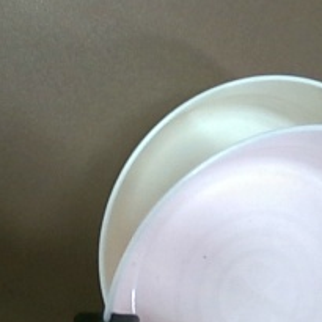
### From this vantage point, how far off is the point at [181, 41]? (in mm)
239 mm.

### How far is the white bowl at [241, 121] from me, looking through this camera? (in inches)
10 in.

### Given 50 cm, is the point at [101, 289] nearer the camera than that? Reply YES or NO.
YES.

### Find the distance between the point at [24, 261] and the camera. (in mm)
237 mm.

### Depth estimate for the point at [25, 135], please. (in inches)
9 in.

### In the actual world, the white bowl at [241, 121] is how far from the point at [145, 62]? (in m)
0.05 m.

